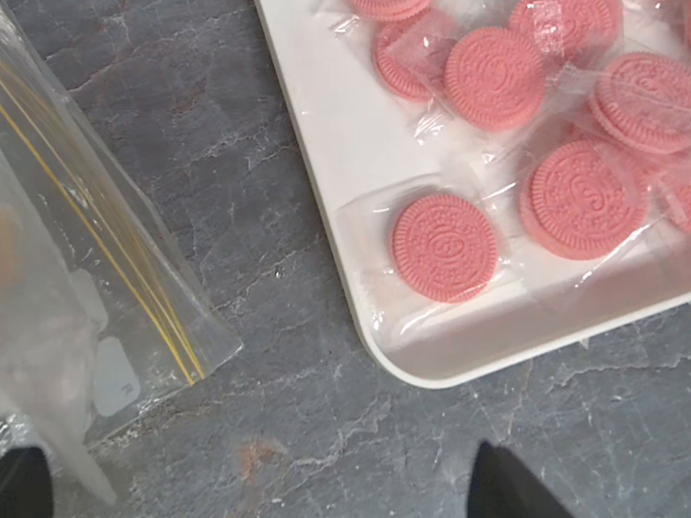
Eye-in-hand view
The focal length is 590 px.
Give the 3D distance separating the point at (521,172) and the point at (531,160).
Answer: 0.7 centimetres
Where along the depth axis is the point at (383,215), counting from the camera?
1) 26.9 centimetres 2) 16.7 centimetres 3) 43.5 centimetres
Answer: 1
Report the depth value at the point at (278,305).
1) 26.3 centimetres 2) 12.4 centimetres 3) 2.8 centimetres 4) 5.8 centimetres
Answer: 1
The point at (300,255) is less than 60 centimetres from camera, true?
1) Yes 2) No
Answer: 1
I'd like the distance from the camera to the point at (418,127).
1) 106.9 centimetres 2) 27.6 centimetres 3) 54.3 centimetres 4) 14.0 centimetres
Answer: 2
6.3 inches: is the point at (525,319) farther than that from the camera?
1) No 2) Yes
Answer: 2
